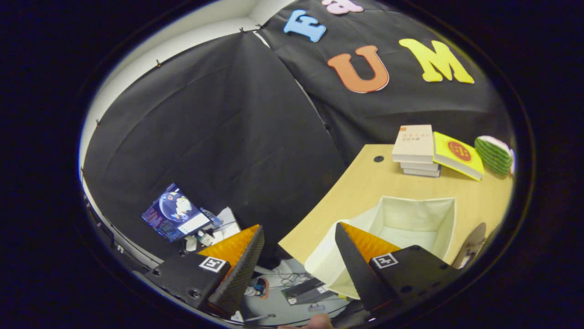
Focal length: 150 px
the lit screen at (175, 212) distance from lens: 61.2 centimeters
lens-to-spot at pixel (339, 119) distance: 90.7 centimeters
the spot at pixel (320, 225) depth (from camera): 51.9 centimeters
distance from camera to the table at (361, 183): 62.8 centimeters
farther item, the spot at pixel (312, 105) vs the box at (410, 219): the spot at pixel (312, 105)
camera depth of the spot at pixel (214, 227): 84.5 centimeters
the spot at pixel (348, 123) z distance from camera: 88.4 centimeters
